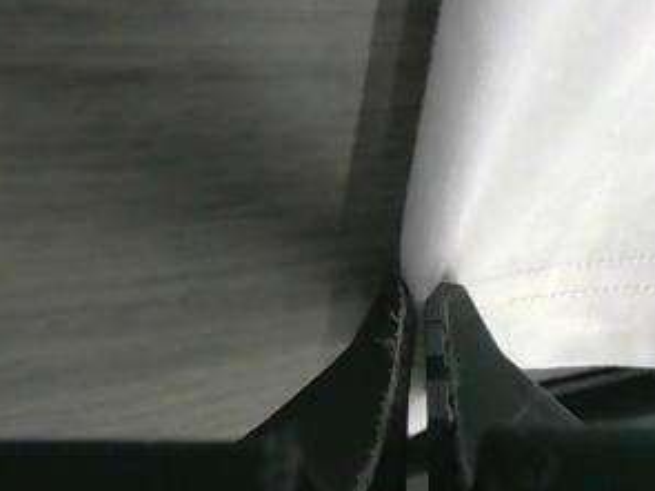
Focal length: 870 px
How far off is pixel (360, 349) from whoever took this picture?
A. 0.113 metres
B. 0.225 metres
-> A
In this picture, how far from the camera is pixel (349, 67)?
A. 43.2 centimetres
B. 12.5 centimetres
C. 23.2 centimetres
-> B
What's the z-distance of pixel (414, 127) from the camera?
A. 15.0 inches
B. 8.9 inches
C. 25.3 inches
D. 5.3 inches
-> D
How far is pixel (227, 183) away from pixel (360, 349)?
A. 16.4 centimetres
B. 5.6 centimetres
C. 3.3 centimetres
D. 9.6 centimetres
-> C
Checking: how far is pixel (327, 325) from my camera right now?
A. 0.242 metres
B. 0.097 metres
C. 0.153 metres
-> C
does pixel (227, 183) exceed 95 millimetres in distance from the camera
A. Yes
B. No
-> A
